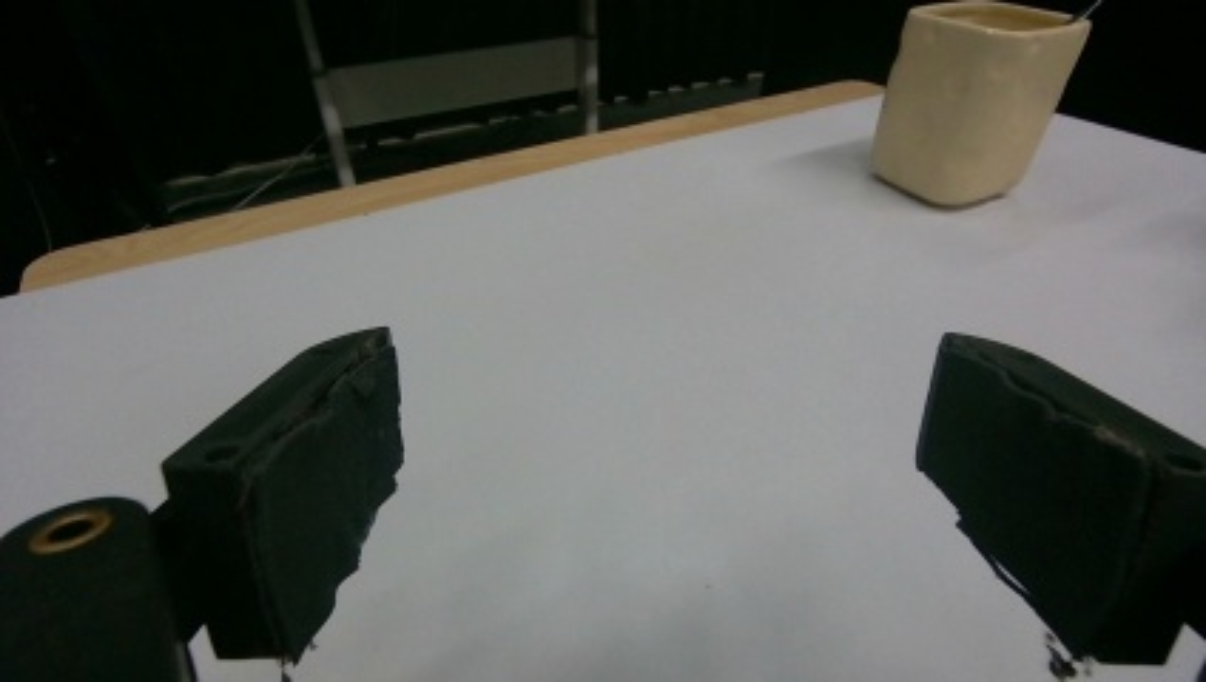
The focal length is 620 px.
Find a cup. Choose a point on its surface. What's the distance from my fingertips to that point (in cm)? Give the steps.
Where the fingertips would meet: at (655, 382), depth ~ 11.4 cm
Cup: at (991, 52), depth ~ 35.3 cm
Forward = object depth - fingertip depth = 35.3 - 11.4 = 23.9 cm
Right of the fingertips ~ 21.4 cm
Down from the fingertips ~ -17.4 cm
Distance = sqrt(forward**2 + right**2 + down**2) = sqrt(23.9**2 + 21.4**2 + (-17.4)**2) = 36.5 cm
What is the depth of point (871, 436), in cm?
25.3
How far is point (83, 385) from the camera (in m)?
0.273
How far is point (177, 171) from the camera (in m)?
1.852
